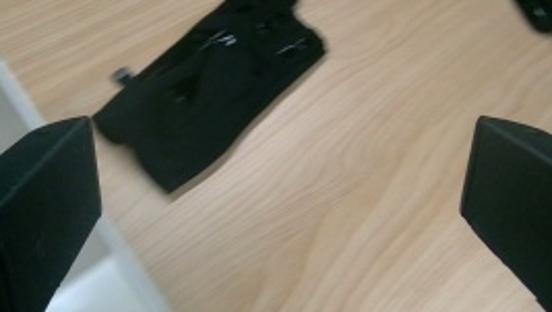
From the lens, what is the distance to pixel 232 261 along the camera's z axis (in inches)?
11.35

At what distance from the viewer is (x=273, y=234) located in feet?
0.984

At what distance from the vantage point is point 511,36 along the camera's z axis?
16.39 inches

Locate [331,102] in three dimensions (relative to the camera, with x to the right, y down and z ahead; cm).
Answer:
(4.3, -4.2, 35.5)

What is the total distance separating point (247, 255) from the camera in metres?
0.291

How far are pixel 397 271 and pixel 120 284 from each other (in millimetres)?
177

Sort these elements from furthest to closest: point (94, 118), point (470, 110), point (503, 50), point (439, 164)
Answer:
1. point (503, 50)
2. point (470, 110)
3. point (439, 164)
4. point (94, 118)

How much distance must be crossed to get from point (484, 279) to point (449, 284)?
0.083ft

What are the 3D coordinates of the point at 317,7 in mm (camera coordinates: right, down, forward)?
(36, -133, 400)

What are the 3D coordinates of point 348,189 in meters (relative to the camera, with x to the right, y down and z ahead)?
(0.051, 0.023, 0.323)

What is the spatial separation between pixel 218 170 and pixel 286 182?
1.92 inches

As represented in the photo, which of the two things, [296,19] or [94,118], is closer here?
[94,118]

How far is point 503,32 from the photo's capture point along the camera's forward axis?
0.418 metres

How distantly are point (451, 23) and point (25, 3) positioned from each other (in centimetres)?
37.2

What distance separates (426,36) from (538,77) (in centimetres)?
10.1

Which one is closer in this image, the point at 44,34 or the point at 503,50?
the point at 44,34

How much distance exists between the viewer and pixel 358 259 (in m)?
0.300

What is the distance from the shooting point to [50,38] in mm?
347

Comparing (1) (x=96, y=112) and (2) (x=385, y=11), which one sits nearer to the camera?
(1) (x=96, y=112)

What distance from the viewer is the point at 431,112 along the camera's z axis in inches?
14.31

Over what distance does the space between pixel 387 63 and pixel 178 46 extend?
0.173 meters

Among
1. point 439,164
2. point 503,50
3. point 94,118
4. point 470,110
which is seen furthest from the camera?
point 503,50

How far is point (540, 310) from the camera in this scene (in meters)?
0.301
